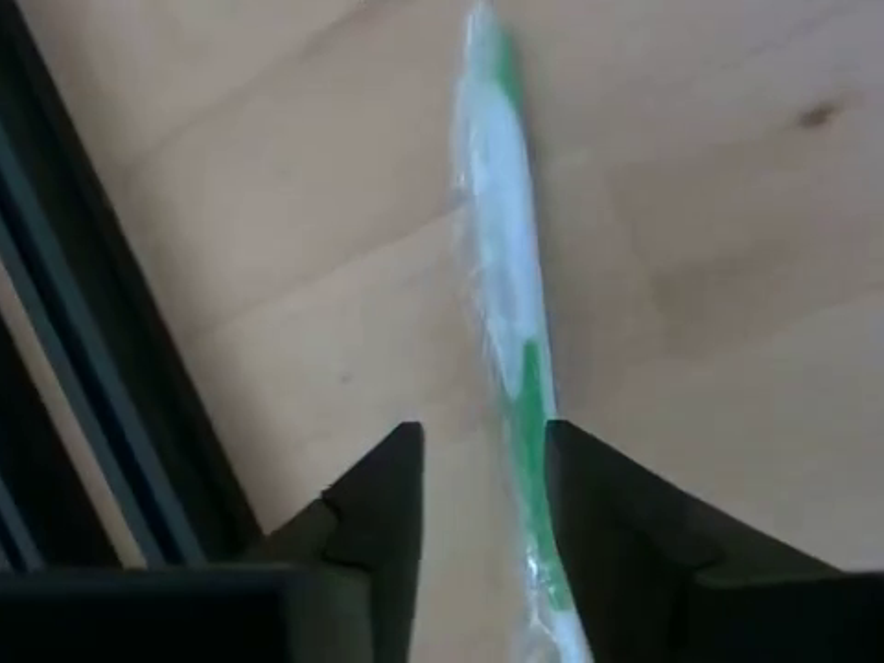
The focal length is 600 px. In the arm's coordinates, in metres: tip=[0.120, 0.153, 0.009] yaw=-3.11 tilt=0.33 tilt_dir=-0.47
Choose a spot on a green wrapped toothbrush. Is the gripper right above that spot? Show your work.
Green wrapped toothbrush: at (503, 314)
Going straight down, the gripper lands at: (500, 406)
Offset right in the picture ≈ 0.001 m
Offset up in the picture ≈ 0.020 m
Picture right, in the arm's axes = (cos(yaw), sin(yaw)) = (cos(-3.11), sin(-3.11)) = (-1.000, -0.032)
Picture up, in the arm's axes = (-sin(yaw), cos(yaw)) = (0.032, -1.000)
Move = offset right * picture right + offset up * picture up = 0.001 * (-1.000, -0.032) + 0.020 * (0.032, -1.000) = (0.000, -0.020) m
Target = tip + move = (0.120, 0.153) + (0.000, -0.020) = (0.120, 0.133) m
Length of the move = sqrt(0.000^2 + (-0.020)^2) = 0.02000 m
Lined up (within 0.02 m)? 0.02000 >= 0.02, so no
